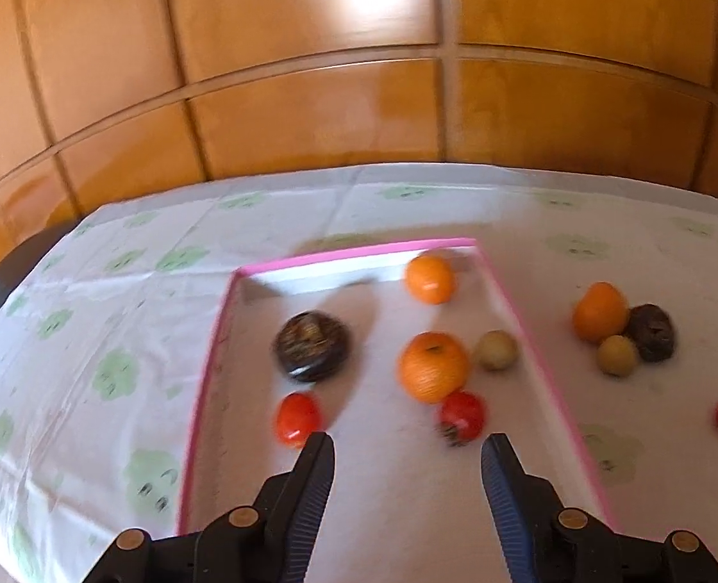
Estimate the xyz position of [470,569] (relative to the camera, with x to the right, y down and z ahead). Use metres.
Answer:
(0.046, 0.121, 0.136)

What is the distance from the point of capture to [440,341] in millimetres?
201

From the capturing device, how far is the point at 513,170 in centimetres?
46.0

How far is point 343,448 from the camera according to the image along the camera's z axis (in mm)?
195

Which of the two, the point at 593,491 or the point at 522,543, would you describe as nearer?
the point at 522,543

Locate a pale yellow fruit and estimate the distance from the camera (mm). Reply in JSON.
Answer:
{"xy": [495, 349], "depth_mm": 213}

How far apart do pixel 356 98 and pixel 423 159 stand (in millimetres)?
124

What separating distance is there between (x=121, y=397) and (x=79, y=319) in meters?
0.166

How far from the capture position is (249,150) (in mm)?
554

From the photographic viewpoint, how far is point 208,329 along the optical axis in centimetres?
29.3

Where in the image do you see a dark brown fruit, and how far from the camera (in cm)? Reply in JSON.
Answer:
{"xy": [312, 345], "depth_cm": 22.5}

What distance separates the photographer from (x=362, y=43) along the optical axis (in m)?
0.430

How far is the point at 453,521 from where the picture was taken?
156 millimetres

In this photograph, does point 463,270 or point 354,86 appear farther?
point 354,86

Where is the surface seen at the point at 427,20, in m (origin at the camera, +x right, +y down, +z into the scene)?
(0.071, -0.337, 0.395)

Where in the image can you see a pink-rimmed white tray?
(528, 333)

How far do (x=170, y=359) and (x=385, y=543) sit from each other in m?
0.207

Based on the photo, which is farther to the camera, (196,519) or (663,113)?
(663,113)

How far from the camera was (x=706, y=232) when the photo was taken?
32.8 cm

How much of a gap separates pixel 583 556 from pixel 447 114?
1.686 feet
